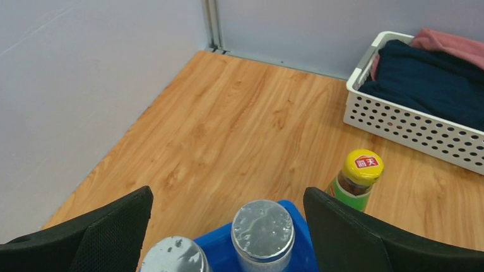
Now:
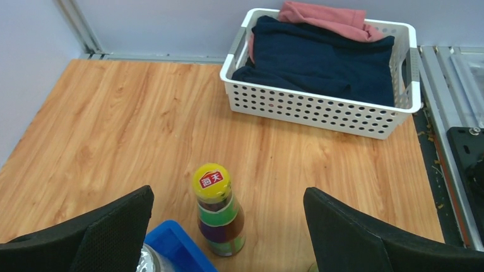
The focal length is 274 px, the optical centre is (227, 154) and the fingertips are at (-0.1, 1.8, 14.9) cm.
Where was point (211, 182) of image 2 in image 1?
[366, 165]
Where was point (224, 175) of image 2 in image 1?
[380, 162]
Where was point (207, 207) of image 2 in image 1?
[349, 189]
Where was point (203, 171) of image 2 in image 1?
[357, 154]
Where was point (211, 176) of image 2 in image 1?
[366, 160]
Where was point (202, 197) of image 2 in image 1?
[355, 176]
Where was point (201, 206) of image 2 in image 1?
[341, 187]
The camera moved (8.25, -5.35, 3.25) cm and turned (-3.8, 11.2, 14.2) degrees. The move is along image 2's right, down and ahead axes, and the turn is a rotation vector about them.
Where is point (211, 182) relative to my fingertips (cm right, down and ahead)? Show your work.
Match in image 1: (366, 165)
Lens distortion: small
Corrected for the turn = (366, 165) rotated by (3.8, -11.2, -14.2) degrees = (301, 121)
Parallax in x = 301 - 211 = 90 px
Pixels from centre = 301 - 227 = 74 px
Depth = (focal length × move right - pixels from centre × move ahead) / parallax = (274 × 8.25 - 74 × 3.25) / 90 = (2260.5 - 240.5) / 90 = 2020 / 90 = 22.4 cm
Right of the camera = (x - centre x) × depth / focal length = (211 - 227) × 22.4 / 274 = -1.3 cm
Down from the camera = (y - centre y) × depth / focal length = (182 - 154) × 22.4 / 274 = 2.3 cm
Offset = (right, down, depth) - fingertips = (-1.3, 2.3, 22.4) - (-0.1, 1.8, 14.9) = (-1.2, 0.5, 7.5) cm
Between the fingers? no
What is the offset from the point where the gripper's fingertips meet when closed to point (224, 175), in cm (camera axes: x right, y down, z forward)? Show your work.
Match in image 1: (380, 162)
Lens distortion: small
Corrected for the turn = (380, 162) rotated by (3.8, -11.2, -14.2) degrees = (312, 115)
Parallax in x = 312 - 224 = 88 px
Pixels from centre = 312 - 227 = 85 px
Depth = (focal length × move right - pixels from centre × move ahead) / parallax = (274 × 8.25 - 85 × 3.25) / 88 = (2260.5 - 276.25) / 88 = 1984.25 / 88 = 22.5 cm
Right of the camera = (x - centre x) × depth / focal length = (224 - 227) × 22.5 / 274 = -0.2 cm
Down from the camera = (y - centre y) × depth / focal length = (175 - 154) × 22.5 / 274 = 1.7 cm
Offset = (right, down, depth) - fingertips = (-0.2, 1.7, 22.5) - (-0.1, 1.8, 14.9) = (-0.1, -0.1, 7.6) cm
Between the fingers? no
